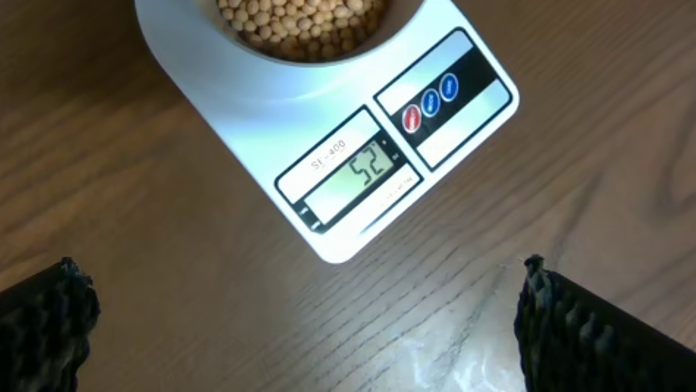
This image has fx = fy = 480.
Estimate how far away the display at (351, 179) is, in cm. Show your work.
Physical span ≈ 5.2 cm
Opposite edges: (314, 212), (384, 151)
Span in the image = sqrt((384 - 314)^2 + (212 - 151)^2) = 93 px
Depth = focal length * physical span / span in the image = 480 * 5.2 / 93 = 26.8 cm
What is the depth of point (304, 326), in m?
0.273
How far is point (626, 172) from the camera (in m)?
0.297
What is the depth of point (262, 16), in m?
0.233
